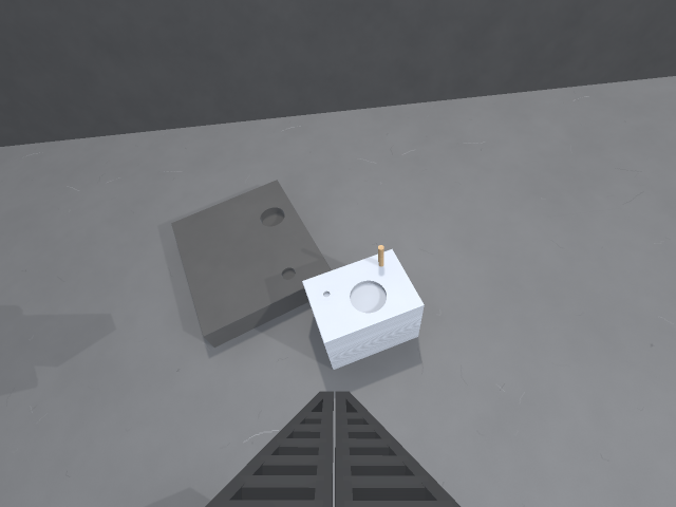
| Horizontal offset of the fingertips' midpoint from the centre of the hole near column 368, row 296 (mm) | 106 |
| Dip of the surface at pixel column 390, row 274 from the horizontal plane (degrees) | 0 |
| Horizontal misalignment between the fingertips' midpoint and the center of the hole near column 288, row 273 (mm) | 164 |
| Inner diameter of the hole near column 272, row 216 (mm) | 27 |
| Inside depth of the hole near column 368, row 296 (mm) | 4 |
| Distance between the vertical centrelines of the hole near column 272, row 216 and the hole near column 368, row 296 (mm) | 154 |
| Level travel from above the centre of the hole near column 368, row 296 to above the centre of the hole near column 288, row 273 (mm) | 87 |
